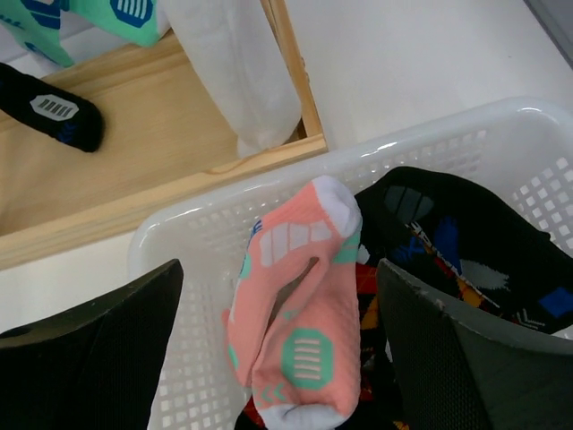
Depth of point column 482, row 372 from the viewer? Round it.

3 inches

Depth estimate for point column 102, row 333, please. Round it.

3 inches

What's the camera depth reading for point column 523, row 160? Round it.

11 inches

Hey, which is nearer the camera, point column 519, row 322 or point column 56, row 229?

point column 519, row 322

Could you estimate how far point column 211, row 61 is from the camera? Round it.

8 inches

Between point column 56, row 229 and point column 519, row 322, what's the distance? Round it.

18 inches

